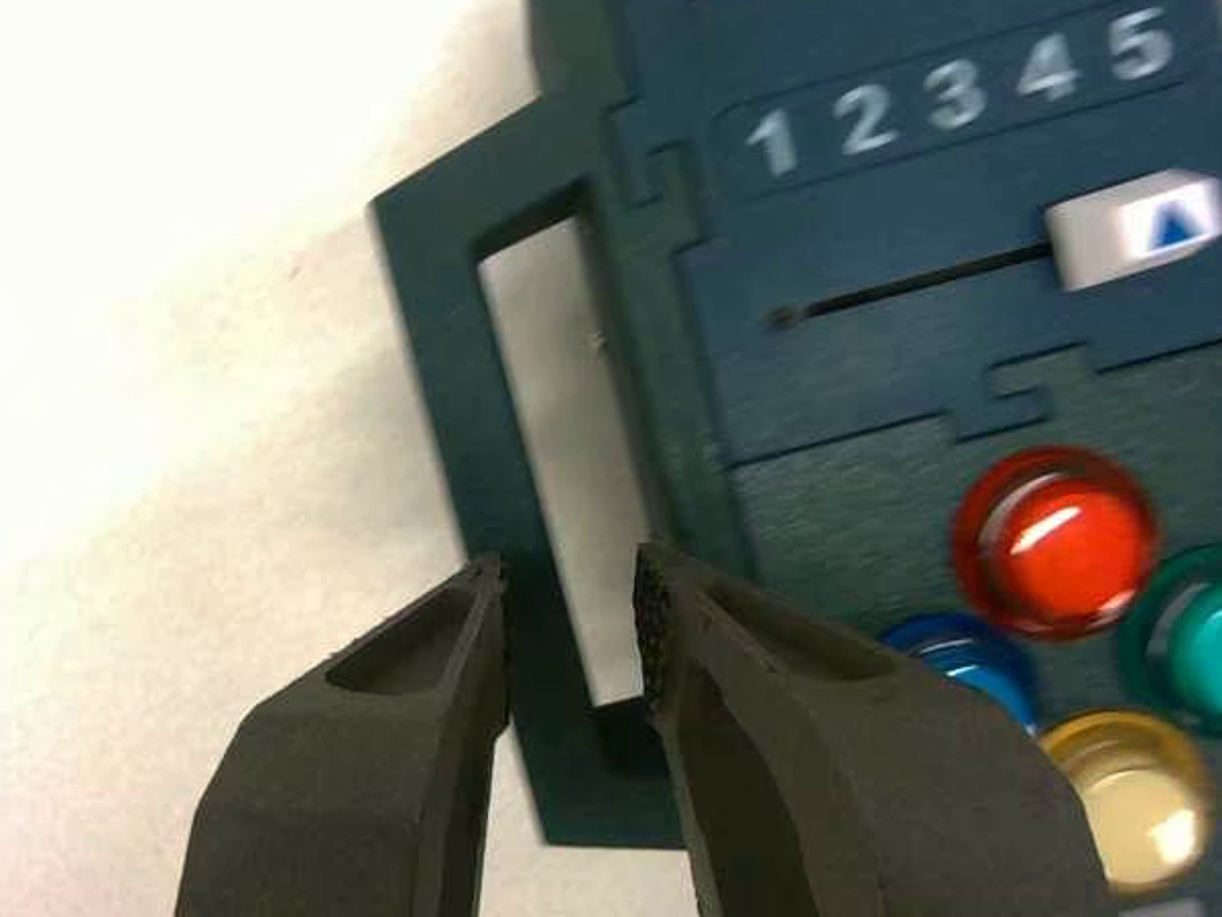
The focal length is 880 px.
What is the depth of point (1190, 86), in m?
0.14
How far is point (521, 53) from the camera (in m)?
0.23
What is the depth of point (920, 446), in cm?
14.7
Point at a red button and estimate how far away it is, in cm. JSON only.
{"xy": [1052, 521], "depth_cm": 14.0}
